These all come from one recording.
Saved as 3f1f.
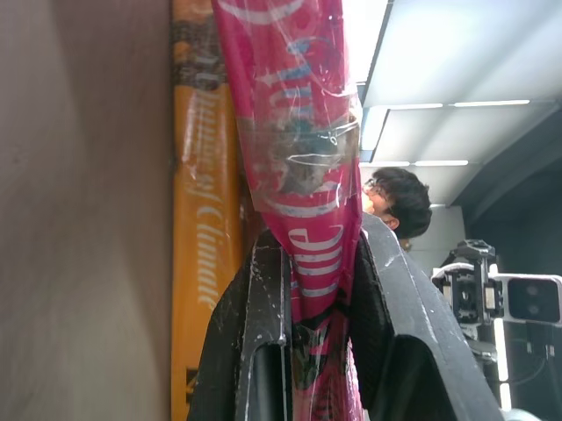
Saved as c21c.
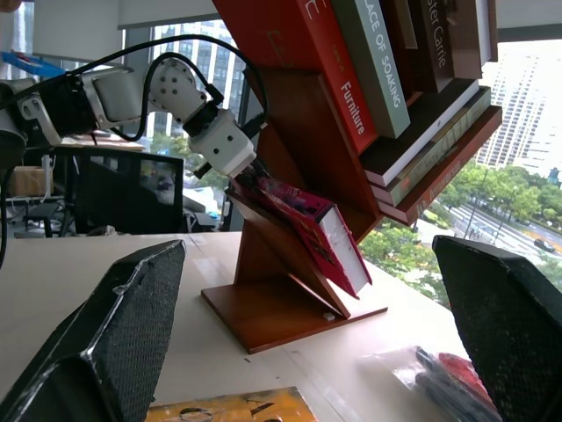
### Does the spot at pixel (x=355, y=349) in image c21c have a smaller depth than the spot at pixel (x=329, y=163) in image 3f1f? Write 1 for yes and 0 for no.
0

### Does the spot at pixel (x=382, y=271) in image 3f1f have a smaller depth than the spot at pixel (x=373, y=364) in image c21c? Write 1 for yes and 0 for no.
1

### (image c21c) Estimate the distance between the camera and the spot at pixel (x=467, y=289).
8.4 cm

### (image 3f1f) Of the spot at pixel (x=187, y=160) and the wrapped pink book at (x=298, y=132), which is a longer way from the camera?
the spot at pixel (x=187, y=160)

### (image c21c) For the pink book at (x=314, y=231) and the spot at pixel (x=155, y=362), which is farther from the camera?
the pink book at (x=314, y=231)

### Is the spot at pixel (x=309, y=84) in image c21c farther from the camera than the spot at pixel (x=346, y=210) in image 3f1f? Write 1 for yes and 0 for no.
1

